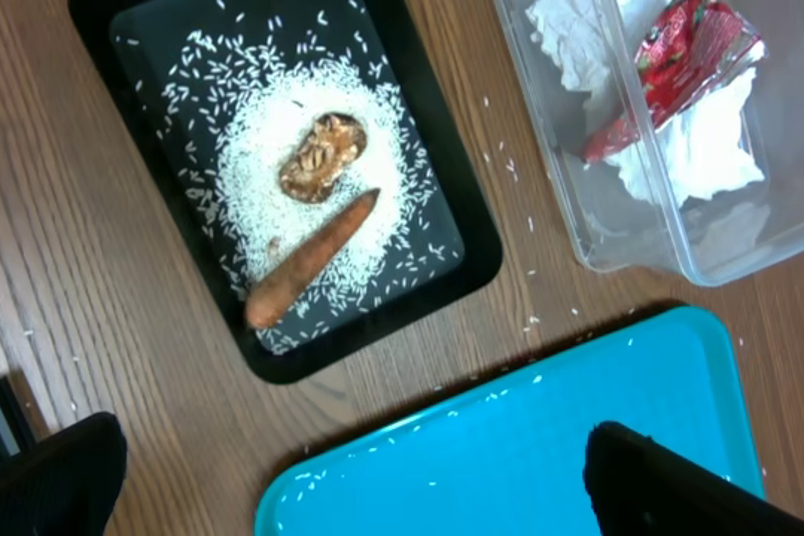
Give the distance from the end effector fingertips to the carrot @ (282, 288). -> Approximately 22.4 cm
